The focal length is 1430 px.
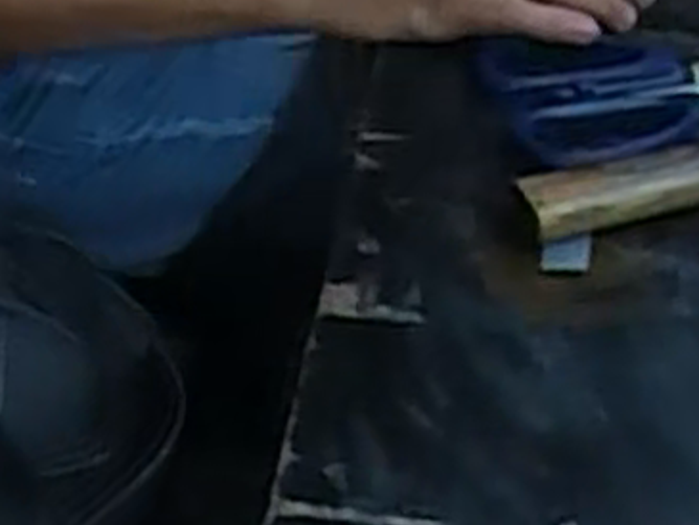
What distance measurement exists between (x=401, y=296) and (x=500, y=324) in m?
0.04

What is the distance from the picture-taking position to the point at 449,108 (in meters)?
0.54

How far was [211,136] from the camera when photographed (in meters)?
0.70

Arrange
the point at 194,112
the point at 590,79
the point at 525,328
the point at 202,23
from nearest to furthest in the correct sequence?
the point at 525,328 → the point at 590,79 → the point at 202,23 → the point at 194,112

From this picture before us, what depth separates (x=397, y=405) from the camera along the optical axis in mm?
431

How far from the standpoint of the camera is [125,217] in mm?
732

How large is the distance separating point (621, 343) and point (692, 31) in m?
0.18

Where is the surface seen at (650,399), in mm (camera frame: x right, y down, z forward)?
(92, 42, 436)

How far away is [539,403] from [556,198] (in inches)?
3.14

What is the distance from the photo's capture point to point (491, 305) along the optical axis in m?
0.47

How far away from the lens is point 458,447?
0.42 metres

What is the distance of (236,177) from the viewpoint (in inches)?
27.63

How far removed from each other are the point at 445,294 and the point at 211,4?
18.3 centimetres

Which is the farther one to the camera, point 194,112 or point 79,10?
point 194,112

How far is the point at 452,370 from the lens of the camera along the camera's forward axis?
0.44 metres

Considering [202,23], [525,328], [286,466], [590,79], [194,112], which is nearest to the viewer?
[286,466]

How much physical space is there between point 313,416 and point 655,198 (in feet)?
0.47

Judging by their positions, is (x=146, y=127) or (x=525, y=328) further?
(x=146, y=127)

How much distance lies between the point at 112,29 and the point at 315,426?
8.86 inches

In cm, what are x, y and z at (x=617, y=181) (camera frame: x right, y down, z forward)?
(9.2, -2.8, 48.8)

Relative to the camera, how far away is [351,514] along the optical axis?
0.41 m

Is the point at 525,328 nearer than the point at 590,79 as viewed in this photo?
Yes

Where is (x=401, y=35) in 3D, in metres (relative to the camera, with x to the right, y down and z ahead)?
(0.021, -0.092, 0.582)
